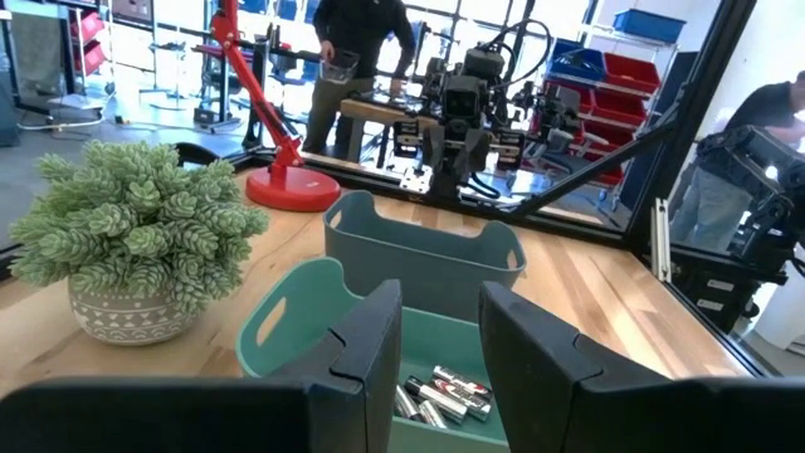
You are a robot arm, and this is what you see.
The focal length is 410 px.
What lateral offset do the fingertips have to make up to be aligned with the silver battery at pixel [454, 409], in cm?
2.4 cm right
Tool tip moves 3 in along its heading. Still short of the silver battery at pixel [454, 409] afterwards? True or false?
true
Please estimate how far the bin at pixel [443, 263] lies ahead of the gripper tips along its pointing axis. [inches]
approximately 9.9 in
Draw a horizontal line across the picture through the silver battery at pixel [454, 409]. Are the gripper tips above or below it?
above
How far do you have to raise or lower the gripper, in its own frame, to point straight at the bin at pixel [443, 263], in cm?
10.3 cm down
